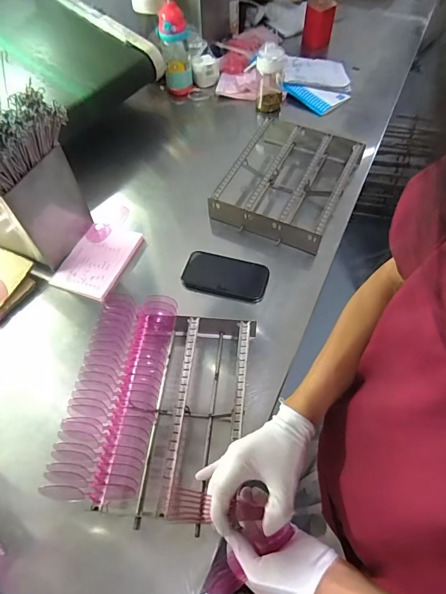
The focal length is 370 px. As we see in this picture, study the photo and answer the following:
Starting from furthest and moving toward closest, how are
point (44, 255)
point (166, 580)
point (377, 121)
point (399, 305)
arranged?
1. point (377, 121)
2. point (44, 255)
3. point (166, 580)
4. point (399, 305)

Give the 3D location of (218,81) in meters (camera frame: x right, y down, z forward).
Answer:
(-0.012, -0.611, 1.090)

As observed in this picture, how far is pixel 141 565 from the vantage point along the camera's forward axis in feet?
1.620

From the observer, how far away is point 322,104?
1.046 metres

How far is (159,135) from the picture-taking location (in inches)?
42.16

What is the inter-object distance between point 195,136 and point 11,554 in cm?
110.2

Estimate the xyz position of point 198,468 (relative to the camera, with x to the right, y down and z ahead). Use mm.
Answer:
(-39, 267, 562)

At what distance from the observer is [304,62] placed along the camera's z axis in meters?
1.128

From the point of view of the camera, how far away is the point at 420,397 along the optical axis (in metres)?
0.301

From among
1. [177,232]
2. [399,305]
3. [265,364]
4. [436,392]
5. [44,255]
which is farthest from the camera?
[177,232]

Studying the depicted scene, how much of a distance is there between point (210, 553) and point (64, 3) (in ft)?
4.251

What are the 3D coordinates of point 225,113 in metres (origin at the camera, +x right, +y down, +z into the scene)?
(0.006, -0.537, 1.117)

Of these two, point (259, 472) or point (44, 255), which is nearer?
point (259, 472)

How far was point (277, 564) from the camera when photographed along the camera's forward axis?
1.315 feet

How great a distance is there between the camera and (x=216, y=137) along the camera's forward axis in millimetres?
1224

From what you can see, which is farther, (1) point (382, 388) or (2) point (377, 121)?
(2) point (377, 121)

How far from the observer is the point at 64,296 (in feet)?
2.425

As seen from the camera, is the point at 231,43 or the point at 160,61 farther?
the point at 231,43

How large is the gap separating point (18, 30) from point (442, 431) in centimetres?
116.4

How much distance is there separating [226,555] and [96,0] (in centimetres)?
165.7

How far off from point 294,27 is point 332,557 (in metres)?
1.478

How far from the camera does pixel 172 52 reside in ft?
3.644

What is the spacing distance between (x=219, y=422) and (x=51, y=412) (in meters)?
0.278
